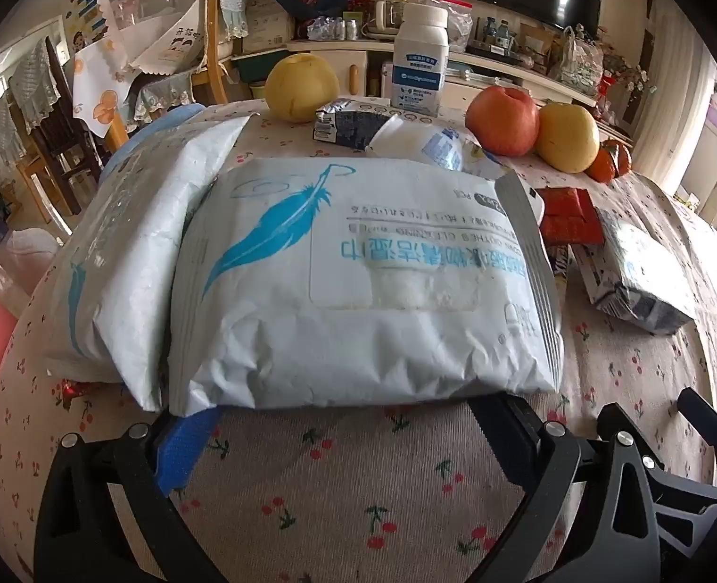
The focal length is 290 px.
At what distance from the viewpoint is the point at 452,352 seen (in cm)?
7.6

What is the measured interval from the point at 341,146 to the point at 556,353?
8.73 inches

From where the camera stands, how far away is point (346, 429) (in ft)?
0.336

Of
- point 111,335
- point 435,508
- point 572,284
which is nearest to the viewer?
point 111,335

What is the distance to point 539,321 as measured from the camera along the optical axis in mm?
89

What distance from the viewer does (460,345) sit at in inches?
3.01

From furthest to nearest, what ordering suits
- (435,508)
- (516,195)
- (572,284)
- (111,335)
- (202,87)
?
(202,87) > (572,284) > (516,195) > (435,508) > (111,335)

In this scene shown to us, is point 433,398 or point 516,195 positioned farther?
point 516,195

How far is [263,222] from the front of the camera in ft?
0.266

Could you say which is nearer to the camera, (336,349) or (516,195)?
(336,349)

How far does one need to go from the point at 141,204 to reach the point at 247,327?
6.8 centimetres

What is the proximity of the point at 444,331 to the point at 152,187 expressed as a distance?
0.371 ft

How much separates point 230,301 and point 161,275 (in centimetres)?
3.1

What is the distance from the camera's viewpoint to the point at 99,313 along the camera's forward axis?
62 mm

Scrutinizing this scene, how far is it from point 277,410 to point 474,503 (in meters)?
0.088

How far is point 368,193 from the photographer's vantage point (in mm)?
91

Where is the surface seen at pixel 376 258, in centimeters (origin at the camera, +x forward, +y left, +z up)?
(8.1, -0.5, 0.9)

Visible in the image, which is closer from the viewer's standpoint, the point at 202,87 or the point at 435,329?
the point at 435,329

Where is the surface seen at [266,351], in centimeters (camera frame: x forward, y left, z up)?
(6.9, 2.3, -1.5)

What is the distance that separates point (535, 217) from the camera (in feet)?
0.385

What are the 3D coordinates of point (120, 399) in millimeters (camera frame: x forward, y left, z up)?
(98, 115, -54)

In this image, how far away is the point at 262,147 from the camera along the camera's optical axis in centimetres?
22.9
